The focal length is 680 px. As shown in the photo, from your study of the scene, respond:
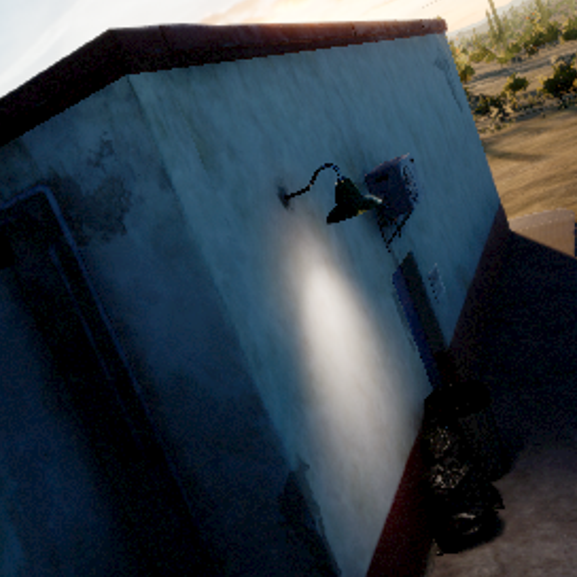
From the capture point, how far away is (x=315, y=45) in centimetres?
744

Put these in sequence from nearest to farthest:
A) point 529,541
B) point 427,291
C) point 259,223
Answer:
point 259,223 → point 529,541 → point 427,291

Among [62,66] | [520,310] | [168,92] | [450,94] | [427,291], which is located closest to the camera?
[62,66]

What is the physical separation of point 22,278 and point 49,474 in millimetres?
1488

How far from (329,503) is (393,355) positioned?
2457mm

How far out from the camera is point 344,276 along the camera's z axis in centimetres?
659

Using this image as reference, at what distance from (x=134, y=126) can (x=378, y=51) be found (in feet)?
22.1

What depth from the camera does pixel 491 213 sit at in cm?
1520

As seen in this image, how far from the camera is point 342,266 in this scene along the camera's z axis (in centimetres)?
661

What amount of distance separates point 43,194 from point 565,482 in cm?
559

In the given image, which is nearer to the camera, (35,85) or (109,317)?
(35,85)

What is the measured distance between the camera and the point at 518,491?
23.5 feet

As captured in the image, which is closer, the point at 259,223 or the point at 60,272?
the point at 60,272

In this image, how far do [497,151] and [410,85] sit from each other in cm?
2064

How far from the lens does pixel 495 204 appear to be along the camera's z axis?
630 inches

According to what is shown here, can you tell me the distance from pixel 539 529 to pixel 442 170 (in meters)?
6.78

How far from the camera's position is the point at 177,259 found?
175 inches

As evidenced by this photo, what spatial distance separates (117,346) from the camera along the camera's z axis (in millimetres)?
4682

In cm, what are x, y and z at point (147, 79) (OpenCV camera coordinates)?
(-93, -135, 434)

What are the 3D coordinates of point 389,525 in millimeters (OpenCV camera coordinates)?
(813, 2023, 5982)

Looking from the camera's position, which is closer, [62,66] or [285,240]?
[62,66]

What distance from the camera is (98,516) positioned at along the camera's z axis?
5.09 meters

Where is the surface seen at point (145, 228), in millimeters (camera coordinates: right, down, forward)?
(-971, -406, 4432)
